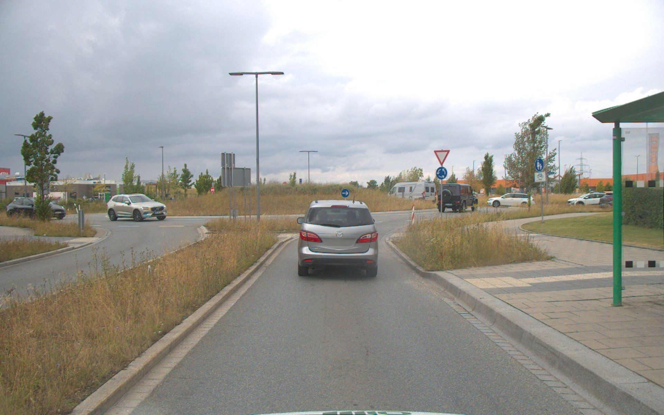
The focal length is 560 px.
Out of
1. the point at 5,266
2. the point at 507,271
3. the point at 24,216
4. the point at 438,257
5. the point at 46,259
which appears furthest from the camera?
the point at 24,216

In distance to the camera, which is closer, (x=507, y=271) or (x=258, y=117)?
(x=507, y=271)

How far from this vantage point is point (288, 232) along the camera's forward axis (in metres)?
24.5

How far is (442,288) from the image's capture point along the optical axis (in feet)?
34.0

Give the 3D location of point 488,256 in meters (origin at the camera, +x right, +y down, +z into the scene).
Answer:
(3.47, 1.14, 12.81)

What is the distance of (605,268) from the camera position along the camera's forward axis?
10443 mm

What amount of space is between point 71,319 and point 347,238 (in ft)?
21.0

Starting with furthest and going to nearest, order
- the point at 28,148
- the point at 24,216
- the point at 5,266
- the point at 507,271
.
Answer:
1. the point at 24,216
2. the point at 28,148
3. the point at 5,266
4. the point at 507,271

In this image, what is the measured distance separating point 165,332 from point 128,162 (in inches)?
3016

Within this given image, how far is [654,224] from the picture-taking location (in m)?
20.8

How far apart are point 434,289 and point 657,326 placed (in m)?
4.64

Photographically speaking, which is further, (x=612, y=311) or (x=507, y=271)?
(x=507, y=271)

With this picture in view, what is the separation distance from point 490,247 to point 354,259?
3.61 m

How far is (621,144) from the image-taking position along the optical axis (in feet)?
23.5

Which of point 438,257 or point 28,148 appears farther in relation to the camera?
point 28,148

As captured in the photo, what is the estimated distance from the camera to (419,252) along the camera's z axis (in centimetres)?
1481

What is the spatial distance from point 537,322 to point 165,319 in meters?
4.41

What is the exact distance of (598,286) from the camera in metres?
8.63

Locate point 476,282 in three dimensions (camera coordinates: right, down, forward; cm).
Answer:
(243, 131, 978)

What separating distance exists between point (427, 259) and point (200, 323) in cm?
707

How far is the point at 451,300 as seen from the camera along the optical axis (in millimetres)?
9183

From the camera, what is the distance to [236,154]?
27422 millimetres

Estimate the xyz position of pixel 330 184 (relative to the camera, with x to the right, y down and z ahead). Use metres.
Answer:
(-0.55, -1.54, 45.88)
